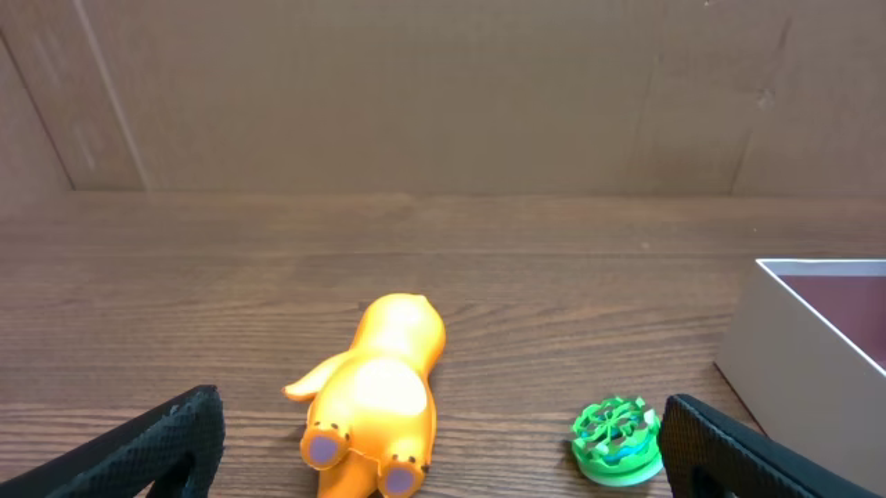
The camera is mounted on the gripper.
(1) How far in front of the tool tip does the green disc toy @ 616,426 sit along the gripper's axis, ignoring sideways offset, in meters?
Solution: roughly 0.109 m
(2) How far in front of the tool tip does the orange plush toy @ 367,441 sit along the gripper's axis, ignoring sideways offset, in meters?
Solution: roughly 0.078 m
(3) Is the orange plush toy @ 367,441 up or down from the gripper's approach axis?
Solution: down
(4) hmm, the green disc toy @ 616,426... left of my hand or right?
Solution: right
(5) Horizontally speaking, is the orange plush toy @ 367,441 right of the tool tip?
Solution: no
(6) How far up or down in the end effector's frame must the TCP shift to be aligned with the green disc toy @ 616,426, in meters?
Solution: down: 0.124 m
